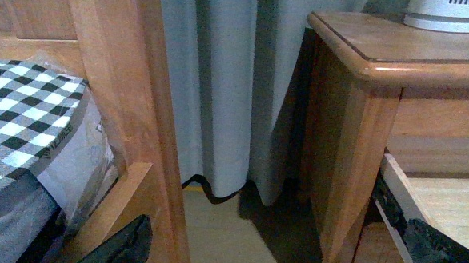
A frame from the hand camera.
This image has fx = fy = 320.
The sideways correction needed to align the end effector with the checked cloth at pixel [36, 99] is 18cm left.
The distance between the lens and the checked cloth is 25cm.
